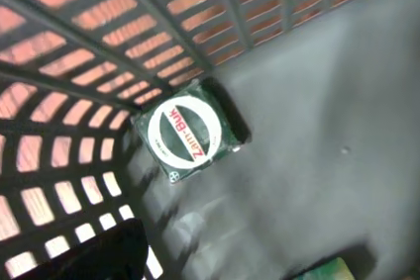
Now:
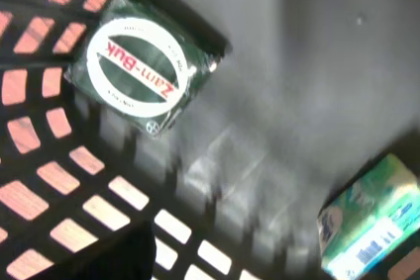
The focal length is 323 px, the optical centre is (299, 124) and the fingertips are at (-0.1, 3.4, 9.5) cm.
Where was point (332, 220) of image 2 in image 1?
out of view
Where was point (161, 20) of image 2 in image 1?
[215, 106]
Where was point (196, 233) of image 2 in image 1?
[165, 274]
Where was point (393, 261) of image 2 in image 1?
out of view
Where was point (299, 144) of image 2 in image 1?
[273, 226]
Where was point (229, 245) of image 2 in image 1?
out of view
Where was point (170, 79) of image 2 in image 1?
[203, 147]
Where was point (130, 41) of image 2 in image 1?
[188, 112]
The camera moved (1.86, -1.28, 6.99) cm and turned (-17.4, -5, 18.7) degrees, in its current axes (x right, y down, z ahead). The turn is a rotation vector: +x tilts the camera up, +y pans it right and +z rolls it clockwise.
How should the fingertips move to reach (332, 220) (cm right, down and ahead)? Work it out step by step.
Match in image 1: out of view, so can't triangulate
Estimated depth ≈ 21.6 cm
Right of the camera = (x − centre x) × depth ÷ focal length = (332 − 299) × 21.6 ÷ 323 = 2.2 cm
Down from the camera = (y − centre y) × depth ÷ focal length = (220 − 124) × 21.6 ÷ 323 = 6.4 cm
From the fingertips = (right, down, depth) − fingertips = (2.2, 6.4, 21.6) − (-0.1, 3.4, 9.5) = (2.3, 3.0, 12.1) cm
Would closing now pinch that exact spot? no
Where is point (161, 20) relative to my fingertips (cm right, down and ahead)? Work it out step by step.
Match in image 1: (215, 106)
Lens distortion: small
Corrected for the turn = (215, 106) rotated by (17.4, 5, -18.7) degrees = (223, 31)
Shift in x = 223 − 161 = 62 px
Pixels from centre = 223 − 299 = -76 px
Depth = (focal length × move right − pixels from centre × move ahead) ÷ shift = (323 × 1.86 − (-76) × 6.99) ÷ 62 = (600.78 − (-531.24)) ÷ 62 = 1132.02 ÷ 62 = 18.3 cm
Right of the camera = (x − centre x) × depth ÷ focal length = (161 − 299) × 18.3 ÷ 323 = -7.8 cm
Down from the camera = (y − centre y) × depth ÷ focal length = (20 − 124) × 18.3 ÷ 323 = -5.9 cm
From the fingertips = (right, down, depth) − fingertips = (-7.8, -5.9, 18.3) − (-0.1, 3.4, 9.5) = (-7.7, -9.3, 8.8) cm
Would closing now pinch that exact spot? no
